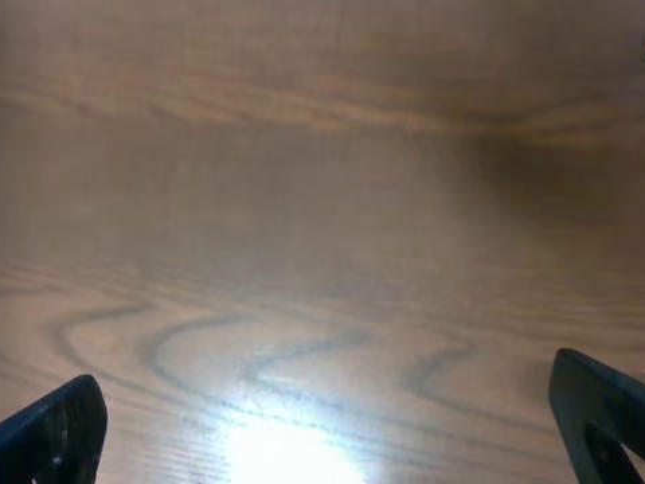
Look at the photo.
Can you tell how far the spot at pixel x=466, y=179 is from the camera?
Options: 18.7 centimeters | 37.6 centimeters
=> 37.6 centimeters
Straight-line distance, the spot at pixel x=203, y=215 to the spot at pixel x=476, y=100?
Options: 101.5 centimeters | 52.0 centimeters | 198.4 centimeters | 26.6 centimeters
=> 26.6 centimeters
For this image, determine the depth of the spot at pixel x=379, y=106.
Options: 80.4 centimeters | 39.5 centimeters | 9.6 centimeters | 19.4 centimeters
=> 39.5 centimeters
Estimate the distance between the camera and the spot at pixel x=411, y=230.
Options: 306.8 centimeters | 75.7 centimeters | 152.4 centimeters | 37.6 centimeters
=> 37.6 centimeters
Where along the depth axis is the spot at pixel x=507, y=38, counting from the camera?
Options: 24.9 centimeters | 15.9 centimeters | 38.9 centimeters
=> 38.9 centimeters
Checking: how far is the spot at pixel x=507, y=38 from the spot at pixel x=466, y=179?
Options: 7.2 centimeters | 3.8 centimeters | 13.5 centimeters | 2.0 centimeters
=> 13.5 centimeters
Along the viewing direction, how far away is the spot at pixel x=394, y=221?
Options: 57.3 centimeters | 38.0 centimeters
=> 38.0 centimeters
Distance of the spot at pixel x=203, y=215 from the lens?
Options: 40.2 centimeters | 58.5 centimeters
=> 40.2 centimeters
